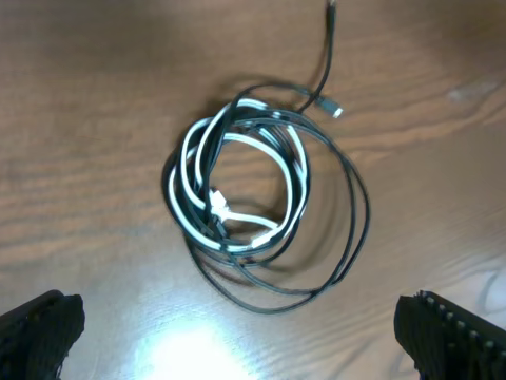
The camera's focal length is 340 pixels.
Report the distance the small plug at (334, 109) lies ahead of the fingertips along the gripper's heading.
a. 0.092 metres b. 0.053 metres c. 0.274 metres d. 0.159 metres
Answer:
c.
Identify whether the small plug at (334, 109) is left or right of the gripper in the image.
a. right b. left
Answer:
a.
